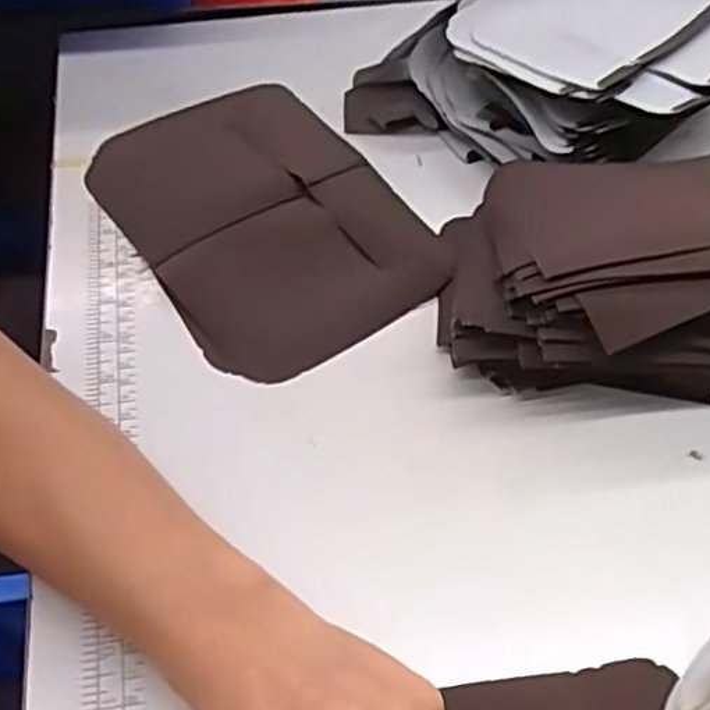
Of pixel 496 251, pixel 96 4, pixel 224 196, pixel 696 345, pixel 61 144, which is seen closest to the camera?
pixel 696 345

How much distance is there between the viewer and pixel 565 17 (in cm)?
51.2

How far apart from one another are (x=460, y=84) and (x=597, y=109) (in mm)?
92

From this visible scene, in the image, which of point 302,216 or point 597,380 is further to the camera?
point 302,216

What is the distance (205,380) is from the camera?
0.38 metres

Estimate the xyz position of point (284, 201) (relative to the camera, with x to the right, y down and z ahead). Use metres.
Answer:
(-0.038, -0.082, 0.440)

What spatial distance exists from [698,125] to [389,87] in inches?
7.27

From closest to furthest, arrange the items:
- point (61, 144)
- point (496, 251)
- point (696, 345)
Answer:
1. point (696, 345)
2. point (496, 251)
3. point (61, 144)

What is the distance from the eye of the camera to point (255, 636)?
252 millimetres

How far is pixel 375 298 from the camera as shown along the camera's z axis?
1.316ft

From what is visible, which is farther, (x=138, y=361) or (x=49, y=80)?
(x=49, y=80)

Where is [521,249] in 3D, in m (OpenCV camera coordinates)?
(0.075, -0.046, 0.368)

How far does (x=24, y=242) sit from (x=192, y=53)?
0.23 metres

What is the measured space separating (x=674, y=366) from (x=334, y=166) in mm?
215

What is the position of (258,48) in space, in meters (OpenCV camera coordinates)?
(-0.065, -0.205, 0.561)

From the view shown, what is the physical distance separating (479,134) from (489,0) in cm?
7.6

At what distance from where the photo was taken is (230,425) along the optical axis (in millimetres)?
359

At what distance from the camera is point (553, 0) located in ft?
1.65

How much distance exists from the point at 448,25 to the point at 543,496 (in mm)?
274

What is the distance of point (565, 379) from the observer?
36.1 centimetres

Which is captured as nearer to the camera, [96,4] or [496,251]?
[496,251]

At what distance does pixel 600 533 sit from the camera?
348 mm

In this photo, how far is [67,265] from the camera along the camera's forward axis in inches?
16.98
